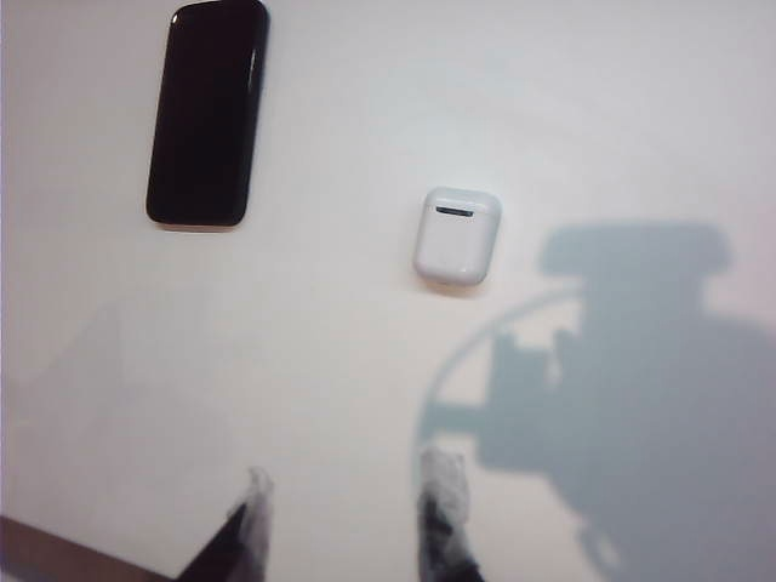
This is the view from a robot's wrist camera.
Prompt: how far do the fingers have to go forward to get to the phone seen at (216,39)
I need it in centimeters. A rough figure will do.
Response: About 37 centimeters.

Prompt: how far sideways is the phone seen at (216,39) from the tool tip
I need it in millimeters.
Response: Left 126 millimeters.

